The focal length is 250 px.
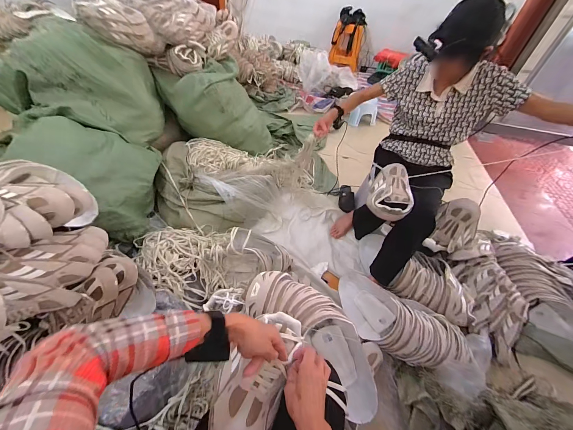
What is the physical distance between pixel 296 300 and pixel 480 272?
2.949ft

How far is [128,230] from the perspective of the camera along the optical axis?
97.4 centimetres

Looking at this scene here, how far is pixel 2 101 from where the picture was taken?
1.071 m

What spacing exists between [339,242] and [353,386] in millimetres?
737

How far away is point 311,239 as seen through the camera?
1.229 m

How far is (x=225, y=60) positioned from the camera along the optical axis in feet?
4.580

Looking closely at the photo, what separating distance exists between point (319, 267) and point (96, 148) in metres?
1.003

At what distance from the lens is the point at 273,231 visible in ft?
4.015

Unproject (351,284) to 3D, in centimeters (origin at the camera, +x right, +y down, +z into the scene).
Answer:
(25.7, 27.6, 98.8)

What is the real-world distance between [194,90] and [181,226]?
66.6cm

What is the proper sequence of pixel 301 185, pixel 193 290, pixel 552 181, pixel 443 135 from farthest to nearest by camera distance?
pixel 552 181 > pixel 301 185 > pixel 443 135 > pixel 193 290

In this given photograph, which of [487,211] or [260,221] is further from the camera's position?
[487,211]

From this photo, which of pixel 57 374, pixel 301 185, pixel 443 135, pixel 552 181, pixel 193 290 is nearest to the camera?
pixel 57 374

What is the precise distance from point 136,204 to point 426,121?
4.168 feet

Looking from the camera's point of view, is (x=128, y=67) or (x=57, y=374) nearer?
(x=57, y=374)

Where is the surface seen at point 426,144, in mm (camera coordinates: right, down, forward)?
(632, -318, 1132)

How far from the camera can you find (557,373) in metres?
0.975

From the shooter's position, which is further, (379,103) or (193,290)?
(379,103)

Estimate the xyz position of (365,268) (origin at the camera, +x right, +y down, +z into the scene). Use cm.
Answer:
(36.3, 24.5, 114.3)

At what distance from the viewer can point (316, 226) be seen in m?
1.285

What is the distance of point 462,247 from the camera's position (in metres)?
1.099

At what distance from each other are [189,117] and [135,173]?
485 millimetres

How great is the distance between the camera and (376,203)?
97.4 centimetres
